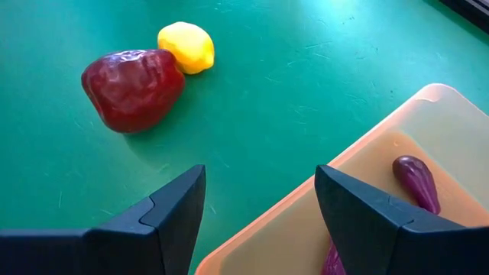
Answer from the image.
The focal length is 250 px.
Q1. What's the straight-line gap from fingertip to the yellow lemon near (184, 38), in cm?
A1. Something like 20.1 centimetres.

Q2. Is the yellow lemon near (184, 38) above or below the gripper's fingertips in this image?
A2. In the image, the yellow lemon near (184, 38) is above the gripper's fingertips.

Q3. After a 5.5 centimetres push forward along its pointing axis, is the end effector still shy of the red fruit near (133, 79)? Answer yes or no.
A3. yes

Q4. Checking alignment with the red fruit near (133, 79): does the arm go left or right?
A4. Pretty sure it's left.

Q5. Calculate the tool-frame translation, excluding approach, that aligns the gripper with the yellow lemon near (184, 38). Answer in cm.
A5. Move the gripper 7.3 centimetres left and 6.2 centimetres up.

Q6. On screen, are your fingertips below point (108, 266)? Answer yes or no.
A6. No.

